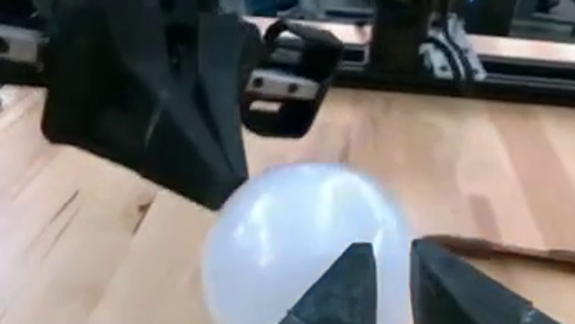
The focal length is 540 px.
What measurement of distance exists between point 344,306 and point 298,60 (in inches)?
7.64

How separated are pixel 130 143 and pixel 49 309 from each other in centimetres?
15.3

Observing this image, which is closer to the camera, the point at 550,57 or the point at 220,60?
the point at 220,60

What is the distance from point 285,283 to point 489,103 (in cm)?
42.7

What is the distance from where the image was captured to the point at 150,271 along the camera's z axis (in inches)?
12.45

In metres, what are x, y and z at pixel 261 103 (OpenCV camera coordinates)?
(-0.012, -0.028, 0.267)

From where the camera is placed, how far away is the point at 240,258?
13.6 centimetres

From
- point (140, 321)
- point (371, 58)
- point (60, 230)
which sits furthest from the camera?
point (371, 58)

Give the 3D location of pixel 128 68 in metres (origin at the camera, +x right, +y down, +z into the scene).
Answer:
(-0.050, -0.029, 0.178)

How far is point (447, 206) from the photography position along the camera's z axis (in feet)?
1.208

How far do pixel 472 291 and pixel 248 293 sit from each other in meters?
0.069

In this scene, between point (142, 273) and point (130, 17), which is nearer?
point (130, 17)

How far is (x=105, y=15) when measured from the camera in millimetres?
178

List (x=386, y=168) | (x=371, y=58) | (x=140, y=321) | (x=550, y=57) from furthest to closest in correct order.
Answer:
(x=550, y=57) → (x=371, y=58) → (x=386, y=168) → (x=140, y=321)

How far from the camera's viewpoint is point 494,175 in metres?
0.401

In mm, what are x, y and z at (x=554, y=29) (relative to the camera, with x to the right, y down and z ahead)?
(1394, -696, 2702)

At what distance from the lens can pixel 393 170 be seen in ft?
1.332

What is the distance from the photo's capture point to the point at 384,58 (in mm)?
517

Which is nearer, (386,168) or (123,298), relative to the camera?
(123,298)

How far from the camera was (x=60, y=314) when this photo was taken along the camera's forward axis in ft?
0.950

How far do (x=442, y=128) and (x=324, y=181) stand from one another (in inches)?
13.62

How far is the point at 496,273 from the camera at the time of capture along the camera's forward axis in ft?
1.029

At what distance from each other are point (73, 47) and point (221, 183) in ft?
0.223
